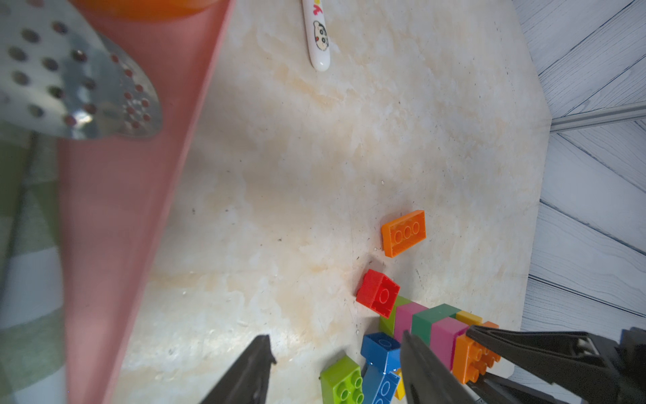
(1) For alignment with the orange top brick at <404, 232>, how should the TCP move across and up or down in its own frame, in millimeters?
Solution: 81 millimeters to the right, then 39 millimeters down.
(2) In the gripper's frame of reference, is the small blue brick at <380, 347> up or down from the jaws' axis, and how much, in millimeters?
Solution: 116 millimeters down.
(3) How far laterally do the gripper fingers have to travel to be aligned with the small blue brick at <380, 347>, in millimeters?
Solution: 47 millimeters to the right.
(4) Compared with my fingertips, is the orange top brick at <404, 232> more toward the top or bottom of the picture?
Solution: Top.
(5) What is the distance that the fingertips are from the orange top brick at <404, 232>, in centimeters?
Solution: About 17.4 centimeters.
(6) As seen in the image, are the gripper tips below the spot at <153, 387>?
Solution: No.
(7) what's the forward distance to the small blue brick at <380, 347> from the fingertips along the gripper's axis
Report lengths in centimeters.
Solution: About 7.7 centimeters.
